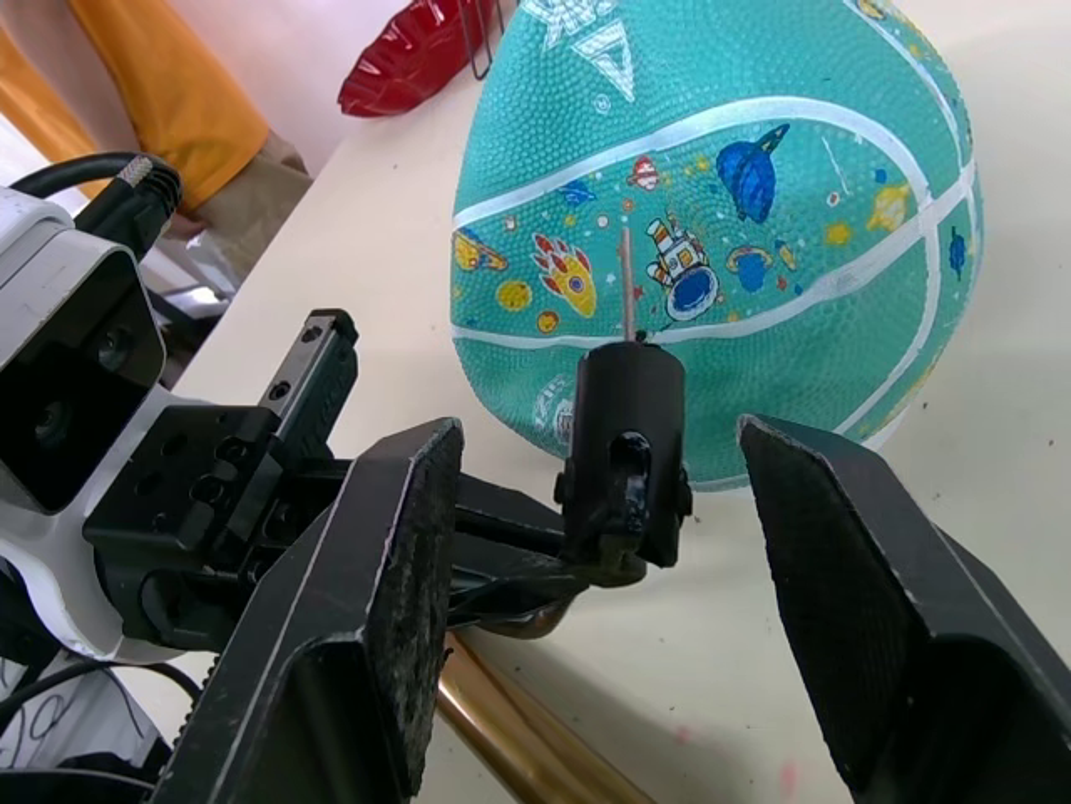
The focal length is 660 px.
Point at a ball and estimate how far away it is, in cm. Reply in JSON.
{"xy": [778, 149], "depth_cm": 14.7}
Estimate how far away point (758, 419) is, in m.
0.096
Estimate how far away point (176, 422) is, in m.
0.156
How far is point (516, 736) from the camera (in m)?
0.231
